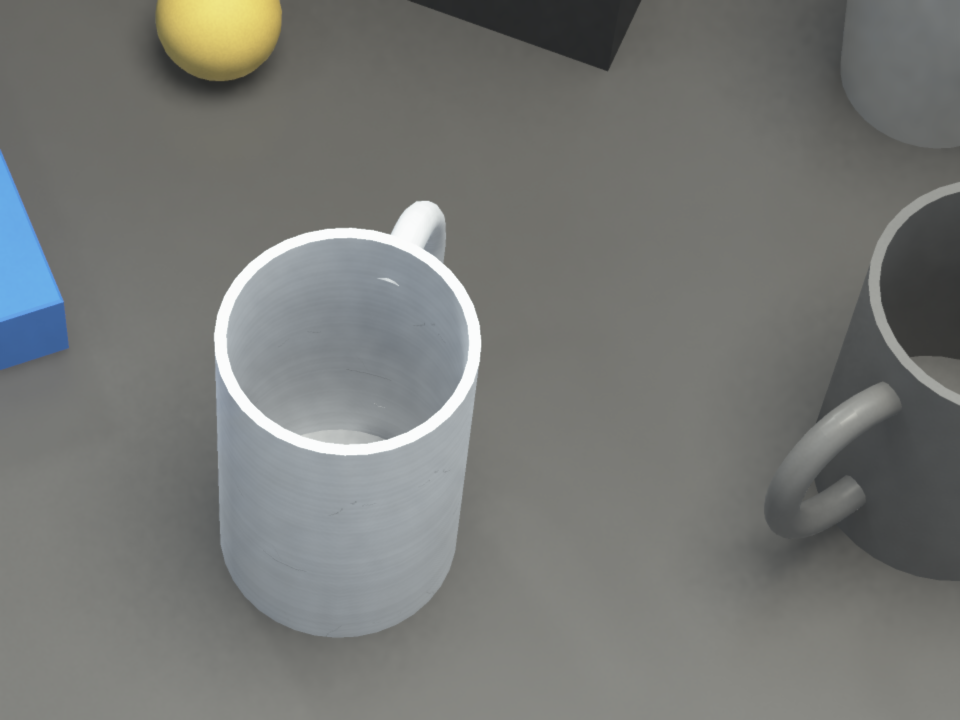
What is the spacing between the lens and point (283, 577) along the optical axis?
77.1cm

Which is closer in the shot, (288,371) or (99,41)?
(288,371)

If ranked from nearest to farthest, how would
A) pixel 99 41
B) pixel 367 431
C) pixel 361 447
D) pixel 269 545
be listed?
pixel 361 447, pixel 269 545, pixel 367 431, pixel 99 41

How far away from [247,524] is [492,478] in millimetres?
94

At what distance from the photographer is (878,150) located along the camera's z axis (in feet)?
2.943

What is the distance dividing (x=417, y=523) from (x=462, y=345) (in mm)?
51

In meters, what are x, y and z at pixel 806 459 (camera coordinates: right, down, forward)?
(0.088, 0.027, 0.751)

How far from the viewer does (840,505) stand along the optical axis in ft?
2.620

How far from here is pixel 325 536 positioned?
0.743m

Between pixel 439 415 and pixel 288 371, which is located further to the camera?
pixel 288 371

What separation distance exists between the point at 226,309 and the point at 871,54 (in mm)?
253

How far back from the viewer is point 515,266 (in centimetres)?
86.5

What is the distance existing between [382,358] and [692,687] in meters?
0.129

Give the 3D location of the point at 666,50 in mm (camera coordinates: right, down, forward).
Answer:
(61, -101, 912)

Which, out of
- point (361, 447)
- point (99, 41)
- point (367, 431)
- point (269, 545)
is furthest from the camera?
point (99, 41)

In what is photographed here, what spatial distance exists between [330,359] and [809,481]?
14.0cm

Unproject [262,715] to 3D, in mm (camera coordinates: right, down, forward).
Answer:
(-61, 99, 782)

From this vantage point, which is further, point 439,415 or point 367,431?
point 367,431

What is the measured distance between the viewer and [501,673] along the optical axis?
0.793 metres

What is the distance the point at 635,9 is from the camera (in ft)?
3.007

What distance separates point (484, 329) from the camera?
33.55 inches

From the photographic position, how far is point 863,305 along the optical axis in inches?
30.04

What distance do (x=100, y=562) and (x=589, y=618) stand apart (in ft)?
0.464
